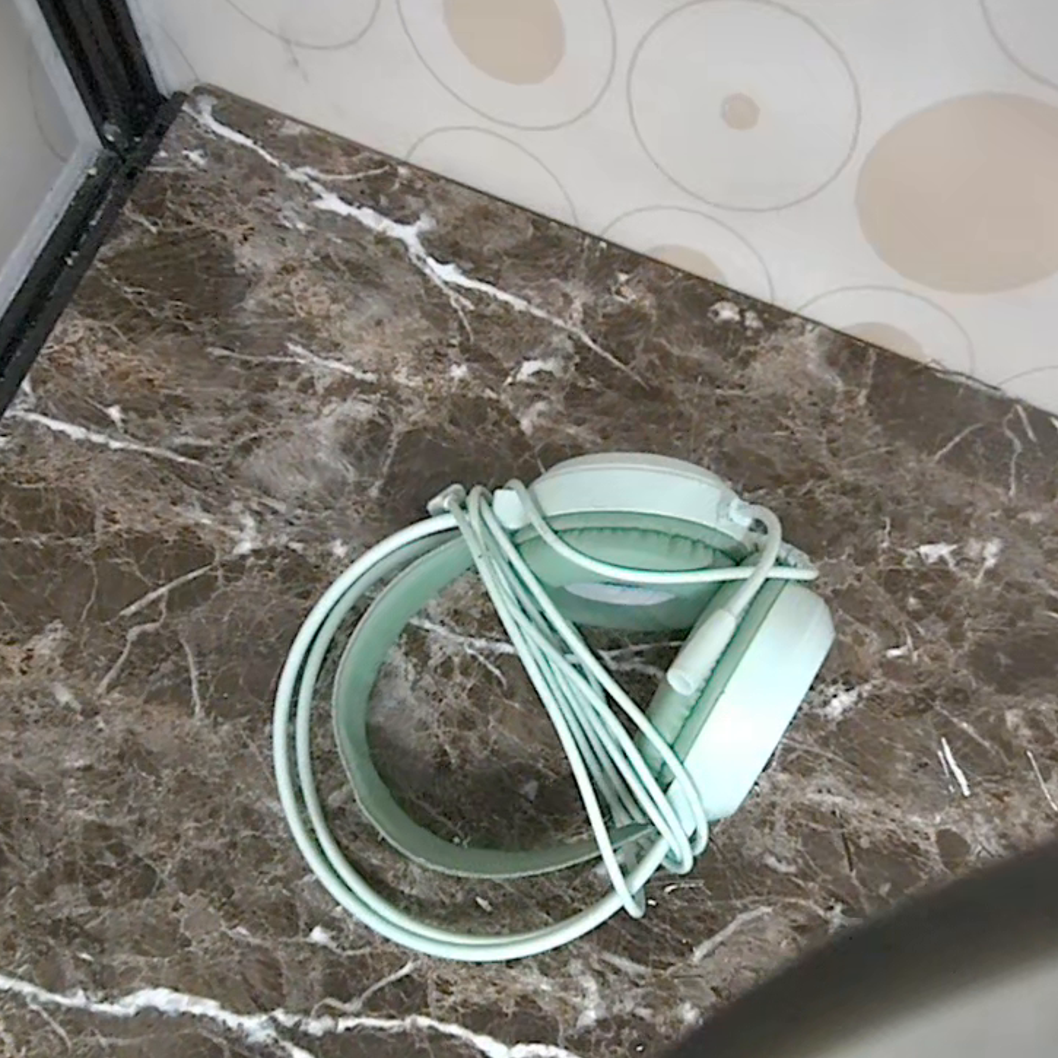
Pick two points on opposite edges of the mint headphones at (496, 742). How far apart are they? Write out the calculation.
Real span ≈ 22.3 cm
Opposite edges: (353, 914), (716, 478)
Span in the image = √((716 − 353)² + (914 − 478)²) = 567 px
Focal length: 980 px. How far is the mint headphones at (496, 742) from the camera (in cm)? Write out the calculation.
Depth = focal length × real span ÷ span in the image = 980 × 22.3 ÷ 567 = 38.5 cm
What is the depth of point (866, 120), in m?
0.417
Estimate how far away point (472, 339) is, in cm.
49.6
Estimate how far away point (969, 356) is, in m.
0.511
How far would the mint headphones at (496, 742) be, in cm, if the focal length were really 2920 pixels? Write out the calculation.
Depth = focal length × real span ÷ span in the image = 2920 × 22.3 ÷ 567 = 114.8 cm
